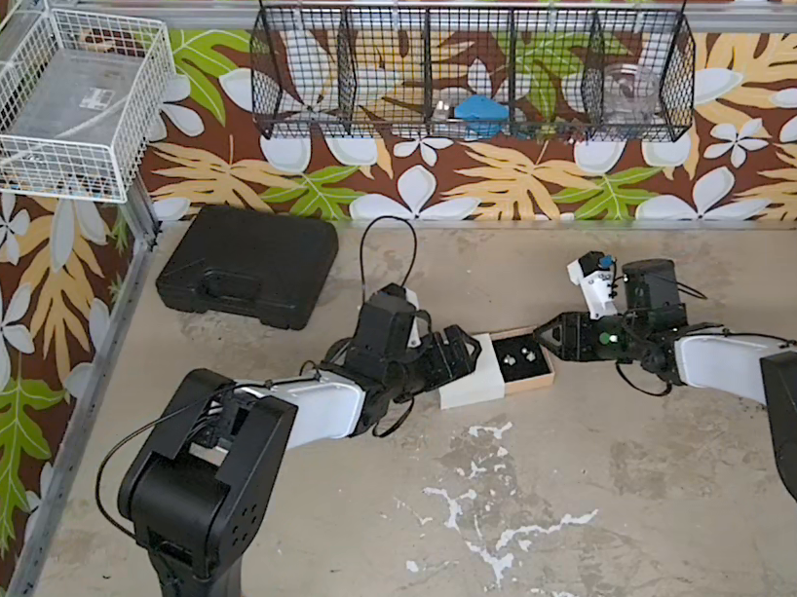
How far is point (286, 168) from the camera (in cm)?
118.6
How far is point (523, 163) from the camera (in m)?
1.17
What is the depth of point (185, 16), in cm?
92.6
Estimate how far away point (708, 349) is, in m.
0.73
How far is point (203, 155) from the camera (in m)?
1.16
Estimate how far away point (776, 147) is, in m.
1.15
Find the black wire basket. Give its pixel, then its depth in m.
(454, 60), 0.989 m
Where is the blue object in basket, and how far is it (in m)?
(482, 112), 0.958 m
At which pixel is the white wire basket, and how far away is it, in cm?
(63, 103), 86.2 cm
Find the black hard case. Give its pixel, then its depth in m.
(270, 266), 1.164 m
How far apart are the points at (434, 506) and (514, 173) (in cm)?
55.9
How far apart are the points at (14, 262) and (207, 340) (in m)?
0.28
